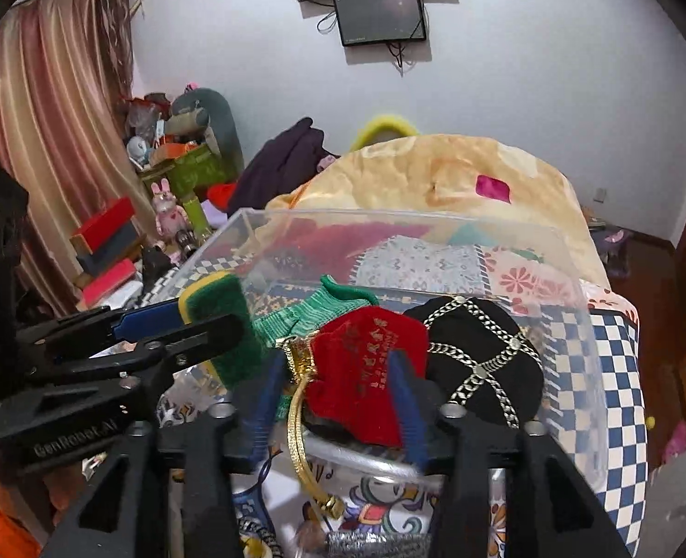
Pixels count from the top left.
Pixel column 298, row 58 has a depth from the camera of 45.4 in.
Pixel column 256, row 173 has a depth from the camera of 31.7 in.
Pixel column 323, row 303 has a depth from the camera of 7.9 in.
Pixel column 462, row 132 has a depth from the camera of 48.0 in.
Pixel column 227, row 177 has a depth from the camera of 63.4 in.
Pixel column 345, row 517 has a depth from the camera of 4.6 in.
